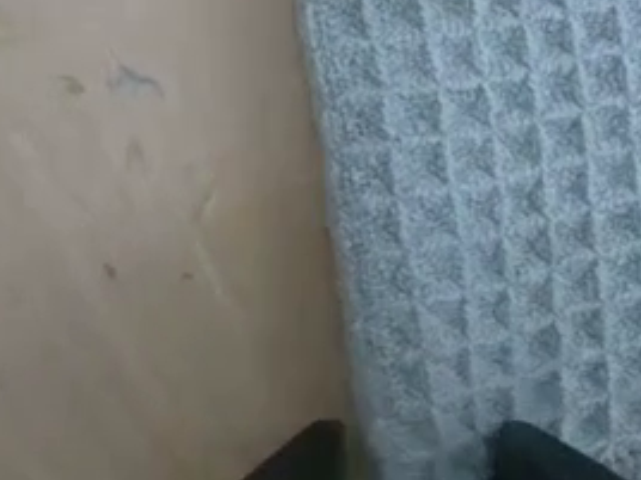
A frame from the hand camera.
the point at (x=192, y=462) depth (from camera): 0.097 m.
the point at (x=80, y=395) z distance from camera: 0.096 m.
the point at (x=319, y=146) depth (from camera): 0.101 m.
depth at the point at (x=51, y=25): 0.099 m.
Distance (the point at (x=319, y=146), the point at (x=80, y=395)): 0.043 m.
